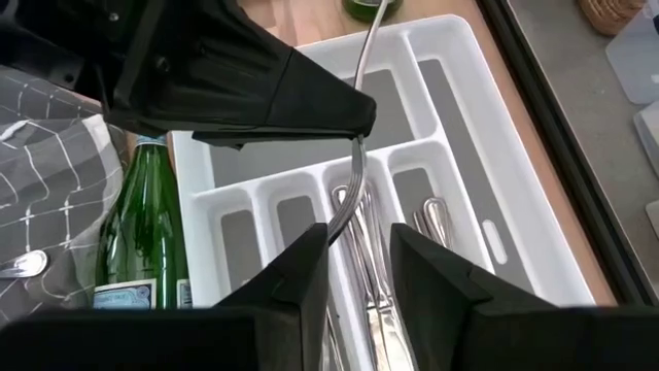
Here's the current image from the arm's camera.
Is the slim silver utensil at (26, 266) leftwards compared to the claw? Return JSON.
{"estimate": true}
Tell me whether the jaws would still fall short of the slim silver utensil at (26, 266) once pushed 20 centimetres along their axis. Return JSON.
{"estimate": false}
